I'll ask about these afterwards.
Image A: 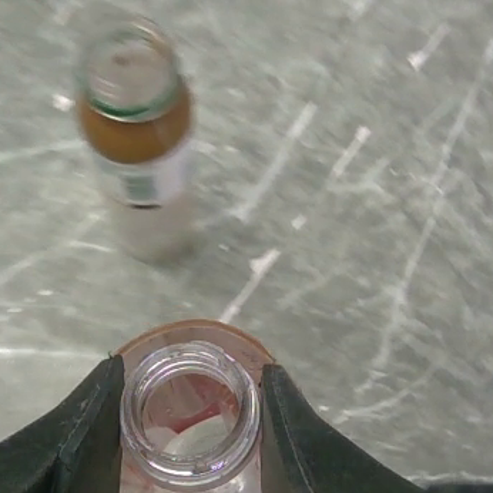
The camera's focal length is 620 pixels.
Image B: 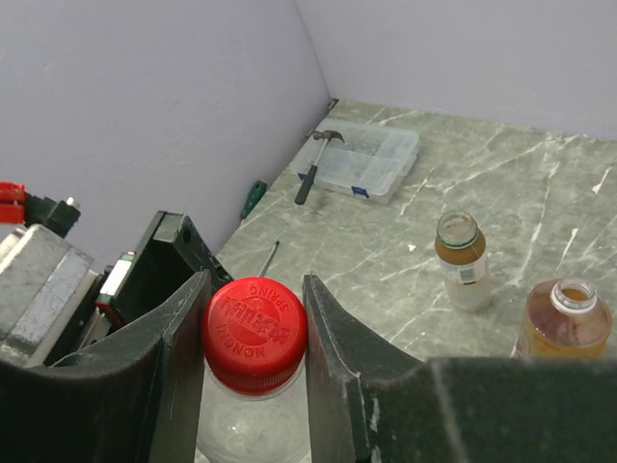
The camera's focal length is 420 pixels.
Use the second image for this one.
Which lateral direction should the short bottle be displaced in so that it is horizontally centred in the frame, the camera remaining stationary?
left

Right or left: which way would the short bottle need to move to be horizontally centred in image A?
right

